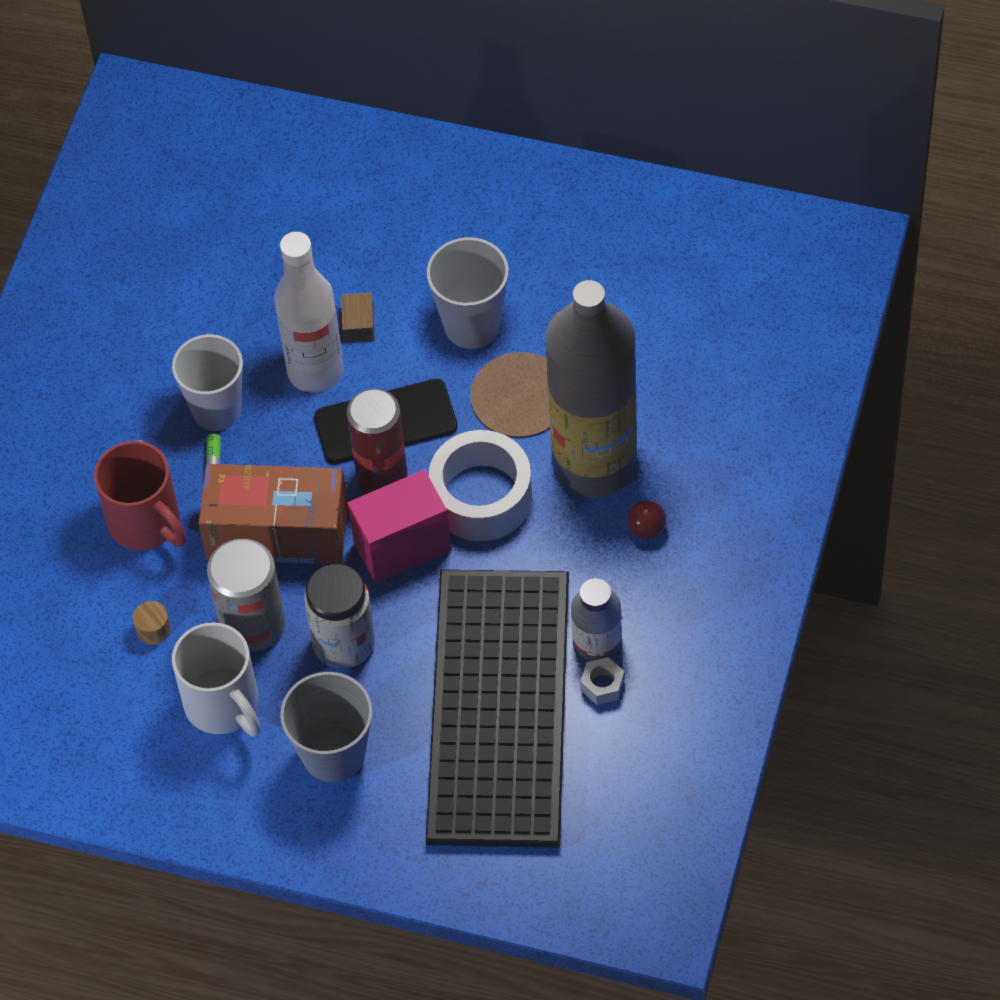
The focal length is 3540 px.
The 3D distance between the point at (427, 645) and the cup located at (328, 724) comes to 0.13 m.
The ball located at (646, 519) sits 3.57 m from the camera.
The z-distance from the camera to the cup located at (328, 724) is 3.50 m.
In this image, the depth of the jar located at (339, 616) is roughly 3.44 m.
